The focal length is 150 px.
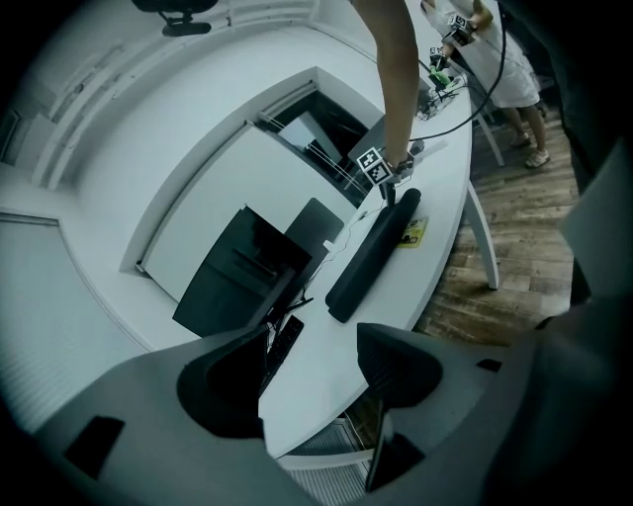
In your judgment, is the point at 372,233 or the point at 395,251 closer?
the point at 395,251

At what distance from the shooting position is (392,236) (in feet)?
1.22

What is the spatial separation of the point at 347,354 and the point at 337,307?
0.372ft

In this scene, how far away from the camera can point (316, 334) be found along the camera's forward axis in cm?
44.4

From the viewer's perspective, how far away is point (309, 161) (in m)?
1.01

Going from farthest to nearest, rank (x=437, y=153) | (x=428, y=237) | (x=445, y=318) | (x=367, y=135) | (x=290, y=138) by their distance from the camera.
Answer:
(x=290, y=138) → (x=367, y=135) → (x=445, y=318) → (x=437, y=153) → (x=428, y=237)

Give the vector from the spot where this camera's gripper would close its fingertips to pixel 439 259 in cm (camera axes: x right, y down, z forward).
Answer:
(24.4, -4.3, 13.9)

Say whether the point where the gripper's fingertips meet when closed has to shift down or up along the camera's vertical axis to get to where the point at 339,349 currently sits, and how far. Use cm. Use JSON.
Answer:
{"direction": "down", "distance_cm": 18.2}

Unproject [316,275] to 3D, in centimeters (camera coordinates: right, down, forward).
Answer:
(0.6, 11.1, 77.0)

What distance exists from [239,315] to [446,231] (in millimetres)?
776

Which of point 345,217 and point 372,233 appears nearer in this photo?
point 372,233

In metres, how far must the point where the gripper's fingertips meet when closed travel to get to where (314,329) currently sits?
0.42

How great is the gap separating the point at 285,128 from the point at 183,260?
4.119ft

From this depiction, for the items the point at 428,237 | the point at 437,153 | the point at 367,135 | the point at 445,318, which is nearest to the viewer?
the point at 428,237

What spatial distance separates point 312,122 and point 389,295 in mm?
1567

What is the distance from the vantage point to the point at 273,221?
0.90m

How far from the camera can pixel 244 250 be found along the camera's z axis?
571 mm

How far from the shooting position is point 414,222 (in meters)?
0.37

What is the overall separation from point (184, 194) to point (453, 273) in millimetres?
1867

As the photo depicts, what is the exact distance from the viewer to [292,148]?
95.5 cm

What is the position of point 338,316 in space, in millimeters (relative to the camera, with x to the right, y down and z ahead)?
(61, 161, 362)

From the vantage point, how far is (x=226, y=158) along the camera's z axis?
797mm

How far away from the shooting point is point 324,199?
3.236ft

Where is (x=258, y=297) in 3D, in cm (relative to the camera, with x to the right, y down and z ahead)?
(-24.5, 19.2, 61.3)

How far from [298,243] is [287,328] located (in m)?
0.41

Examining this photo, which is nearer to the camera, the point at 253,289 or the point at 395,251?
the point at 395,251

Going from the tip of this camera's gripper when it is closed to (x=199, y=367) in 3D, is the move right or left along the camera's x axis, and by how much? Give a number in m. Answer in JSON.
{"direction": "left", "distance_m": 0.049}
